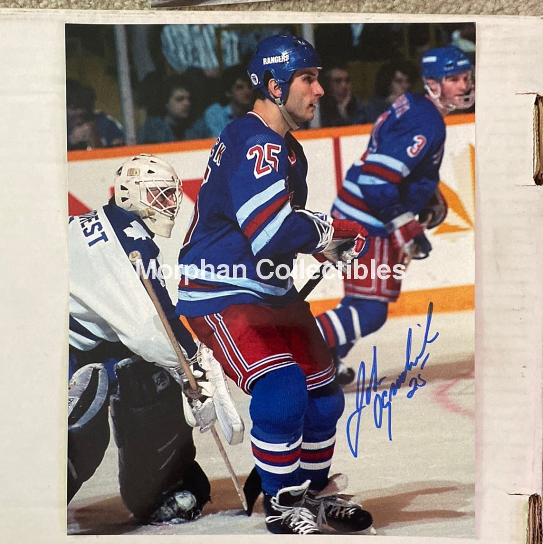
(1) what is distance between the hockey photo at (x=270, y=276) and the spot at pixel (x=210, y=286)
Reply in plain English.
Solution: ~1.2 inches
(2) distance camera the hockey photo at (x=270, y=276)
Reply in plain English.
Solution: I'd estimate 20.5 inches.
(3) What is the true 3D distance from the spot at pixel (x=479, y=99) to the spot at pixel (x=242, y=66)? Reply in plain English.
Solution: Looks like 4.7 inches.
